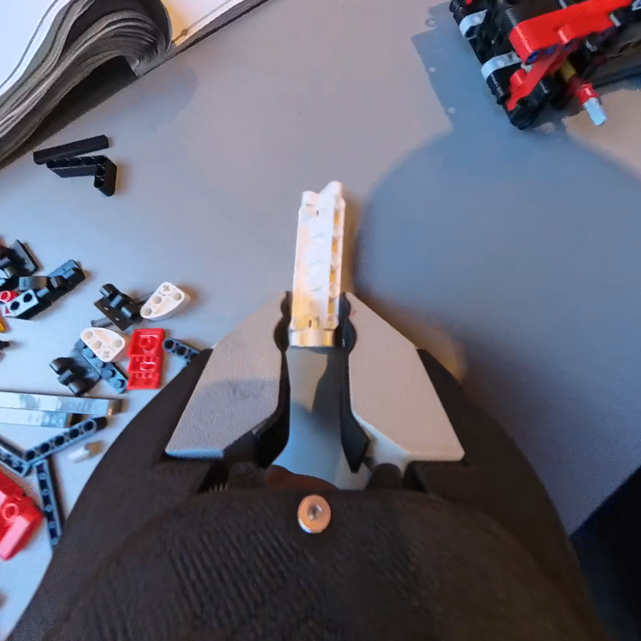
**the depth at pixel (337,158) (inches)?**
Approximately 6.7 in.

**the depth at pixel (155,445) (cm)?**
6.4 cm.

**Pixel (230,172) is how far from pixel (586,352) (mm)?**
223 mm

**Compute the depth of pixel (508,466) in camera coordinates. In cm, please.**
It's 6.1 cm away.

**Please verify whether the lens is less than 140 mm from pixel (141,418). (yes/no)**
yes

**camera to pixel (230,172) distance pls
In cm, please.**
The camera is 17.2 cm from pixel (230,172).

